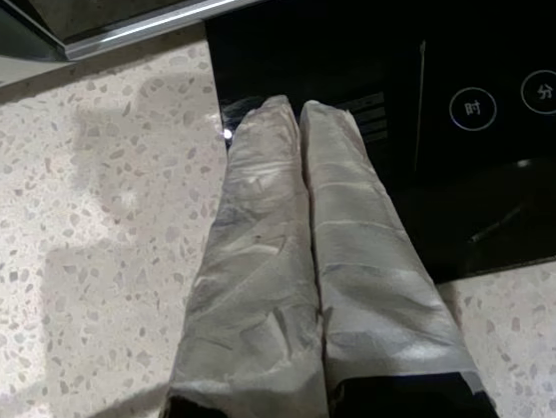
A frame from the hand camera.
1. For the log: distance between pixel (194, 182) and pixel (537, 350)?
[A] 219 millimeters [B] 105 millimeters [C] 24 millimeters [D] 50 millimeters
[B] 105 millimeters
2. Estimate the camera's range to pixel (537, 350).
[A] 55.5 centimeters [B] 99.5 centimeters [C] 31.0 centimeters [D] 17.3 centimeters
[D] 17.3 centimeters
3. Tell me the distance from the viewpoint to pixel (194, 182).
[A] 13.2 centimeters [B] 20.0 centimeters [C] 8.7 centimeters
[B] 20.0 centimeters
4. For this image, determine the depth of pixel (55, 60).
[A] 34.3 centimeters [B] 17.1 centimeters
[B] 17.1 centimeters
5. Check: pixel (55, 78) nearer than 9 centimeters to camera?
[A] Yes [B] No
[B] No
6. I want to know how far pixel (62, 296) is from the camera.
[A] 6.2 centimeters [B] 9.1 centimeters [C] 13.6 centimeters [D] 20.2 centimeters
[D] 20.2 centimeters
